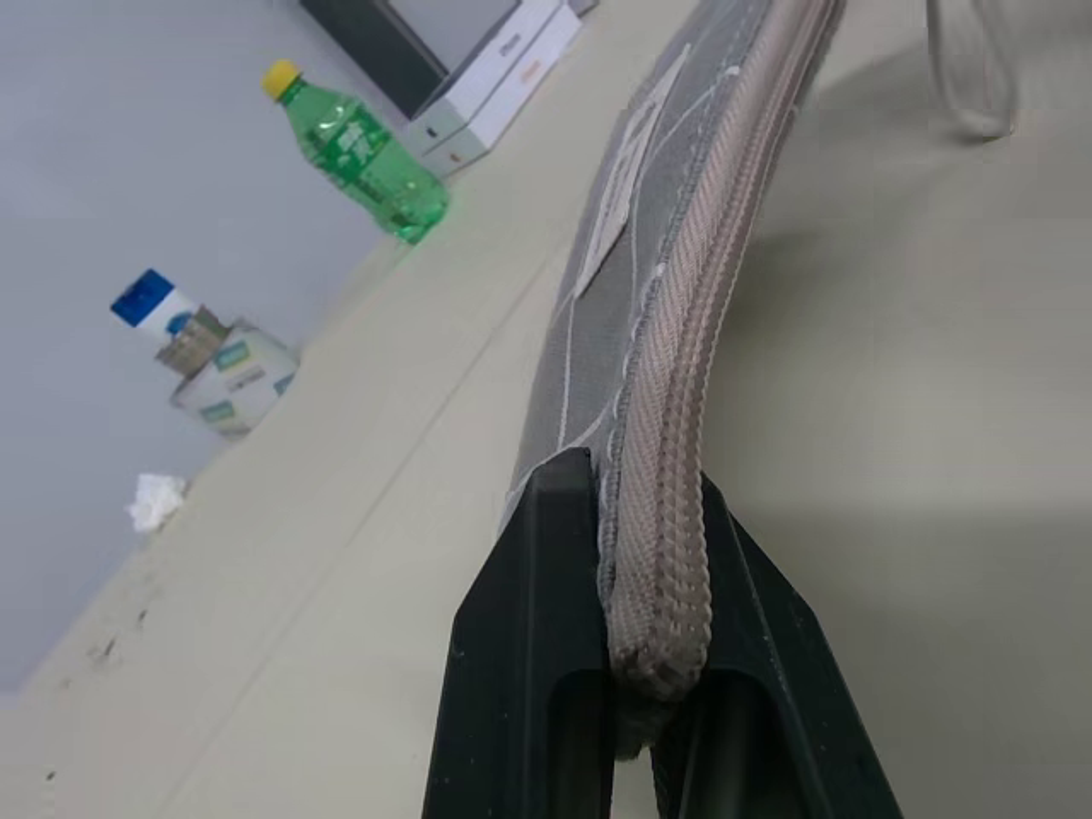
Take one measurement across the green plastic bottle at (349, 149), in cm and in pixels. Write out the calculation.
True size ≈ 5.8 cm
Endpoints: (324, 175), (378, 121)
Size in the image = √((378 - 324)² + (175 - 121)²) = 76 px
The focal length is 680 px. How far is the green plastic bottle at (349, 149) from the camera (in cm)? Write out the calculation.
Depth = focal length × true size / size in the image = 680 × 5.8 / 76 = 51.9 cm
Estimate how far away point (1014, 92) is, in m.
0.17
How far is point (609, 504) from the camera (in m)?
0.07
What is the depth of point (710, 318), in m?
0.07
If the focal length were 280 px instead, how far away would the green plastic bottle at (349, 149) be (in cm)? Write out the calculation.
Depth = focal length × true size / size in the image = 280 × 5.8 / 76 = 21.4 cm
